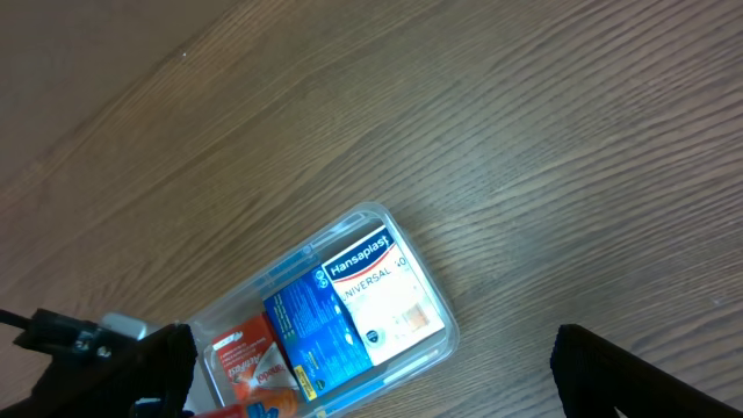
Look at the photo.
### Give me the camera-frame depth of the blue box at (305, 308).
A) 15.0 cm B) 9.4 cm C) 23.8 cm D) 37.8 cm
D

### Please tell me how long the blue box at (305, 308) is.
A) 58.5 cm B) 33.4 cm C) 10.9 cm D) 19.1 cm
C

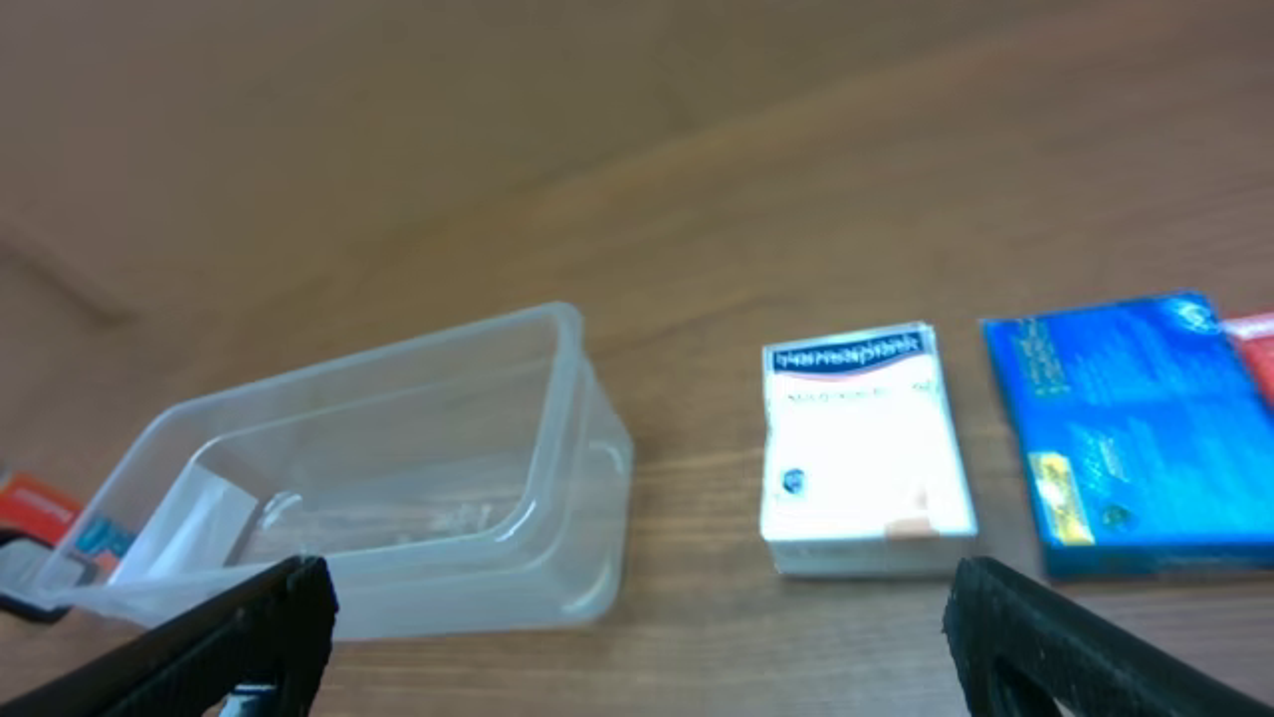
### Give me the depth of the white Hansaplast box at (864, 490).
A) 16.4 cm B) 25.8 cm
B

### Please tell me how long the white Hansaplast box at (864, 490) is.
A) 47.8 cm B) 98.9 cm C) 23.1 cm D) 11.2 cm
D

